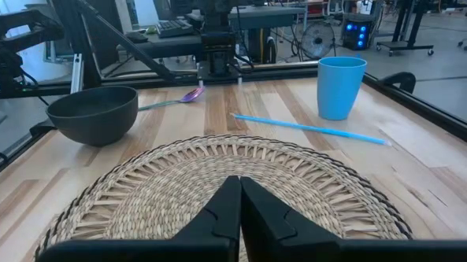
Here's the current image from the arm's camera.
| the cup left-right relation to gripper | right |
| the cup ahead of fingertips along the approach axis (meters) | 0.349 |
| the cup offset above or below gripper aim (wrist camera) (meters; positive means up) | 0.021 |
